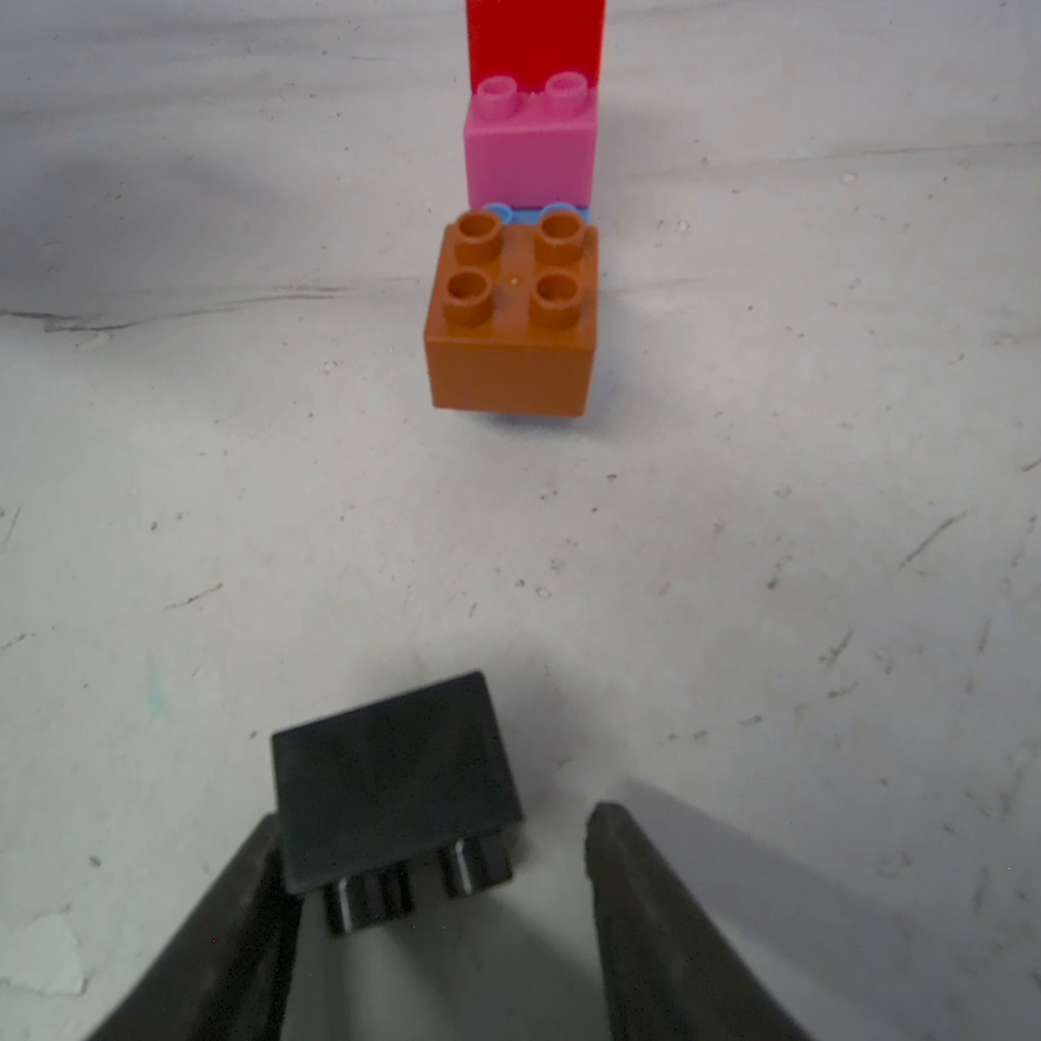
1. Would the pink brick @ 532,135 be too wide to fit between fingers spread 6 centimetres apart?
No.
2. Hey, the place where the orange-brown brick @ 514,291 is: how would the pink brick @ 532,135 have to move to get there, in the camera's left/right, up/down and forward/back? Give it in cm.
0.8 centimetres to the left, 4.3 centimetres down and 2.7 centimetres back.
